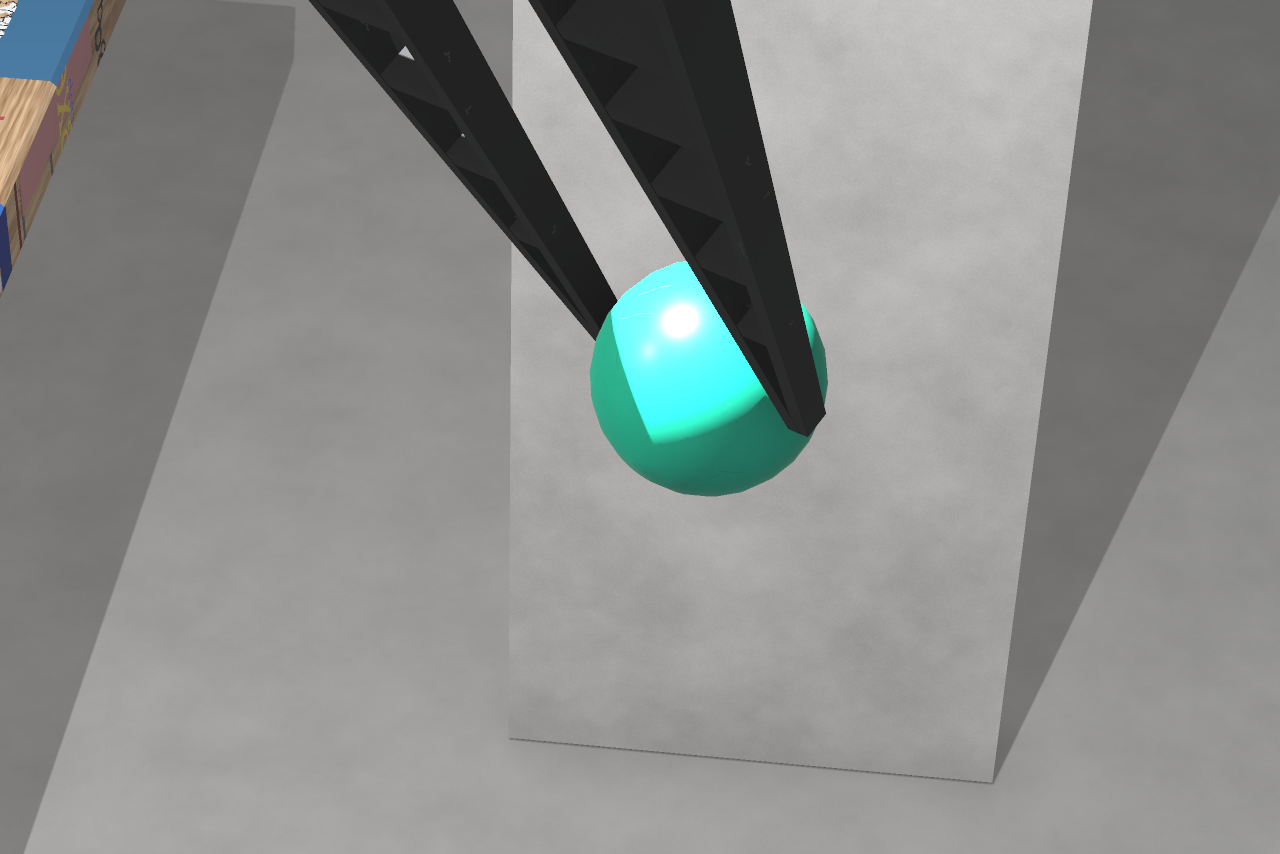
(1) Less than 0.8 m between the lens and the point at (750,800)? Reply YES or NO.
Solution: NO
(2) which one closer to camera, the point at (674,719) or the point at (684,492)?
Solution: the point at (684,492)
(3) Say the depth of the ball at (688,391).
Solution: 0.56 m
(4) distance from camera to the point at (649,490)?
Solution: 1.67 m
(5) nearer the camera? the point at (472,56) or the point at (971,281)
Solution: the point at (472,56)
